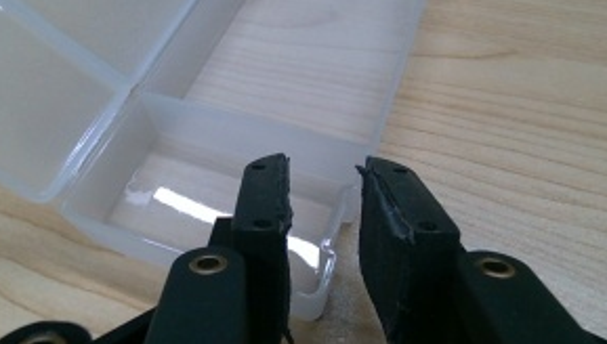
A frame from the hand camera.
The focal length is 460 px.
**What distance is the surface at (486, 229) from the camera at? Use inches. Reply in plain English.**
In camera coordinates, the surface at (486, 229) has a depth of 5.0 in.

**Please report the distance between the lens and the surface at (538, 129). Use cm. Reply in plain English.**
The estimated depth of the surface at (538, 129) from the camera is 14.5 cm.

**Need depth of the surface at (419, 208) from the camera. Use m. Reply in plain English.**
The depth of the surface at (419, 208) is 0.079 m.

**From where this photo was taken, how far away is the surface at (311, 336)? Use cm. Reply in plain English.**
From the lens, the surface at (311, 336) is about 11.3 cm away.

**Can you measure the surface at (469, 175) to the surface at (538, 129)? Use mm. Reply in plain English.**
The actual distance between the surface at (469, 175) and the surface at (538, 129) is close to 30 mm.

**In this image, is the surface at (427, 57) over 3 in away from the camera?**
Yep.

